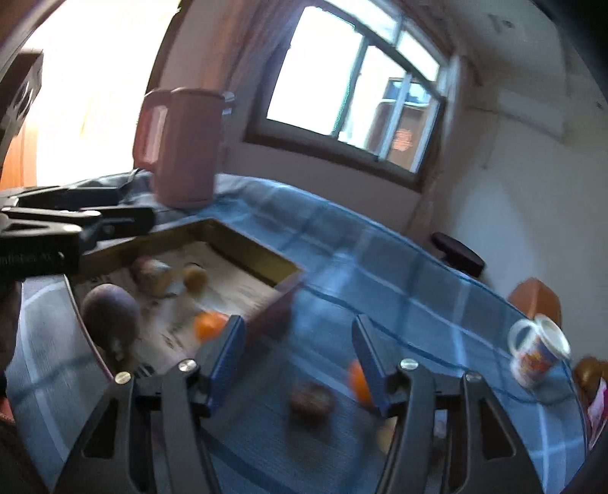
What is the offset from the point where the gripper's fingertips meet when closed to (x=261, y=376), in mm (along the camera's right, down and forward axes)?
(-29, 56, 37)

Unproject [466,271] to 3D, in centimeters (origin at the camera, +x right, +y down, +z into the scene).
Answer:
(146.4, 9.9, 162.3)

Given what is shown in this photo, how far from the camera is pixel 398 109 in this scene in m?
1.452

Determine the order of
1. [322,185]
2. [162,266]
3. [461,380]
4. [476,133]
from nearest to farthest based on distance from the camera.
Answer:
[461,380]
[162,266]
[322,185]
[476,133]

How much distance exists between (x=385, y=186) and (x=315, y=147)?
82.1 centimetres

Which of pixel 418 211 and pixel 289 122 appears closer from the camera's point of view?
pixel 289 122

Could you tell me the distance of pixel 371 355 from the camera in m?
0.082

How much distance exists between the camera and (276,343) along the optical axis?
201 millimetres

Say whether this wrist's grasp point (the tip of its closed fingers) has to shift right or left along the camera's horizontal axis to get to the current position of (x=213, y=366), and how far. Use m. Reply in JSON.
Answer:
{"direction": "left", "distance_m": 0.031}

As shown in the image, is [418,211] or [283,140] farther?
[418,211]

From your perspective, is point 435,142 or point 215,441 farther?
point 435,142

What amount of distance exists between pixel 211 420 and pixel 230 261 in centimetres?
19.6

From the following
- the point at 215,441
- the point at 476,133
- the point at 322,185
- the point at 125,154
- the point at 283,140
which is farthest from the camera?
the point at 476,133

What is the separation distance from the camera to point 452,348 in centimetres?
25.1

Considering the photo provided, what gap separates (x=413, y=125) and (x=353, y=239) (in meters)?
2.075

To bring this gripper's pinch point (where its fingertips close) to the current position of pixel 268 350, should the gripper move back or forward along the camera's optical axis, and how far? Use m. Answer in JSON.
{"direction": "forward", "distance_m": 0.062}

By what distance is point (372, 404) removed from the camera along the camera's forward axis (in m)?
0.156

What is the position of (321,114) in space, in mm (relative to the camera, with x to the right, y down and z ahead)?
(158, -935, 1277)

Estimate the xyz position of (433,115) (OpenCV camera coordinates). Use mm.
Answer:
(1344, -1423, 1673)

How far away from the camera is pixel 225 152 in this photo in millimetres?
949

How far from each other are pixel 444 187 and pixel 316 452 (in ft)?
8.987

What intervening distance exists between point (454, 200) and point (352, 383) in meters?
2.606

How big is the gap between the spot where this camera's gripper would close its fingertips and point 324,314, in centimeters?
12.9

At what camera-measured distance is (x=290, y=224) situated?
0.410 m

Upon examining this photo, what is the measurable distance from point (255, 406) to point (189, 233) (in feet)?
0.683

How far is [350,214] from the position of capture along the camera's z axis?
42.7 cm

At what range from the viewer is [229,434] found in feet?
0.385
